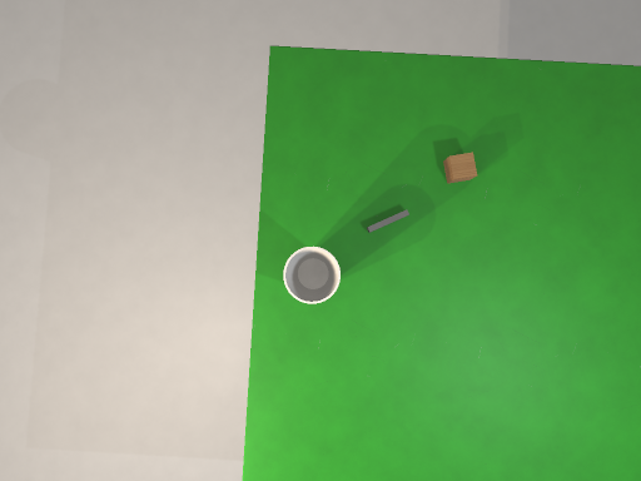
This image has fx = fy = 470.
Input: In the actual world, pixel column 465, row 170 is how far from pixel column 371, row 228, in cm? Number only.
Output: 16.4
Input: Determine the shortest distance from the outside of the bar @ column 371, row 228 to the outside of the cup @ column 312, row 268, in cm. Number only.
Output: 7.9
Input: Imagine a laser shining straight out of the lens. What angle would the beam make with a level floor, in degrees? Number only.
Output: 87
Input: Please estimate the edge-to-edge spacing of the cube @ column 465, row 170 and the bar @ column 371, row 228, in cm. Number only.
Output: 7.9
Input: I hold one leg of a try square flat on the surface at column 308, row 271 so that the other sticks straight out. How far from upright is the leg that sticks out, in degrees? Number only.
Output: 0
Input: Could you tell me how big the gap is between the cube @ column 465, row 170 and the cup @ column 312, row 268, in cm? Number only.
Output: 22.2
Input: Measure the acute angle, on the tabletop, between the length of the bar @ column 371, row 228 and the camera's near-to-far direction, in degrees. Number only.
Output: 69
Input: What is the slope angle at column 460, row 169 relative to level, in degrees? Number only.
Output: 1
